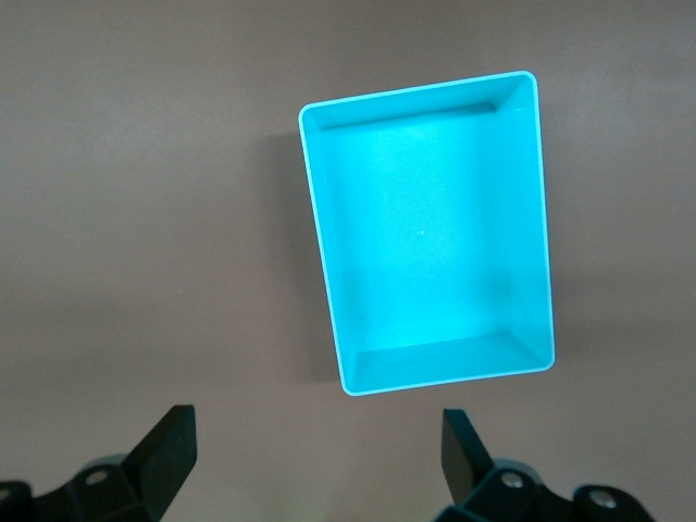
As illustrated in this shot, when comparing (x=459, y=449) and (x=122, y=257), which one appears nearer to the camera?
(x=459, y=449)

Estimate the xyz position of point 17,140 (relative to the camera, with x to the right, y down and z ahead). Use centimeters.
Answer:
(-42.0, -15.4, 52.6)

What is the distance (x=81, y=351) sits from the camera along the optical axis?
574mm

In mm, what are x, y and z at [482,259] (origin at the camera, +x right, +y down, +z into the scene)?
(172, -4, 549)

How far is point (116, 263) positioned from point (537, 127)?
1.747ft

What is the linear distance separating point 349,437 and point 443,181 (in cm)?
37.5

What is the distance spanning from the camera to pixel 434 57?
1.657 feet

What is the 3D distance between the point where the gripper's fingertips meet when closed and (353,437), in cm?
46.8

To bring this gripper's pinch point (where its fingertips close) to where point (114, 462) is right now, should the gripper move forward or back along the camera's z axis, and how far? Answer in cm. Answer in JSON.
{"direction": "back", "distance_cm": 4.9}

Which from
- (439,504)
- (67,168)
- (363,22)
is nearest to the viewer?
(363,22)

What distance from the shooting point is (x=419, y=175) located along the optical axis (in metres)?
0.531

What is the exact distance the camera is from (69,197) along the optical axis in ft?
1.765

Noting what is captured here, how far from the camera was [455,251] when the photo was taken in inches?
21.56

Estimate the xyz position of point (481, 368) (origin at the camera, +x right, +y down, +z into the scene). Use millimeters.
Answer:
(151, 122, 487)

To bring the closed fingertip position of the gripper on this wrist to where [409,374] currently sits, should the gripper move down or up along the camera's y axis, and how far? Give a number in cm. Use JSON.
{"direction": "down", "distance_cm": 7.2}

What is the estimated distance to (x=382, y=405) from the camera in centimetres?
58.4

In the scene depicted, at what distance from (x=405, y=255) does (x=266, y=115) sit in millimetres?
246

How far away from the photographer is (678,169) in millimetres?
524

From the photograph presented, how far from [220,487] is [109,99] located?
54.9 centimetres

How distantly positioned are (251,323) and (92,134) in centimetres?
31.2

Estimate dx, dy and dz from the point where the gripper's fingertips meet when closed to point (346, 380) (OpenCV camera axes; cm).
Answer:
(0.6, 7.3, 31.1)

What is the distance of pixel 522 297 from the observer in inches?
20.35

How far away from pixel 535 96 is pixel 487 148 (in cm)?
11.0

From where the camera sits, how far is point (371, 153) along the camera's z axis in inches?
20.73

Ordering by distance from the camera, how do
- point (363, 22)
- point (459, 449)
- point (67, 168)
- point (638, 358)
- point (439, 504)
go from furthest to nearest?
1. point (439, 504)
2. point (638, 358)
3. point (67, 168)
4. point (363, 22)
5. point (459, 449)

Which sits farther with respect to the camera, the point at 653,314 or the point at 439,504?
the point at 439,504

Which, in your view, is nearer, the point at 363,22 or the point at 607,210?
the point at 363,22
